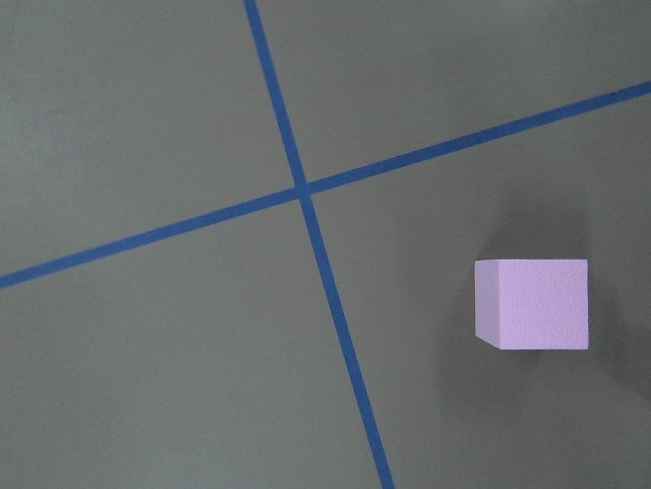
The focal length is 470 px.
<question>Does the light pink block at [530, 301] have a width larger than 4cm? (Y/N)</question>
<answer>Y</answer>
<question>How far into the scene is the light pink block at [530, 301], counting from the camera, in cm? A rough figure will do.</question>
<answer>32cm</answer>
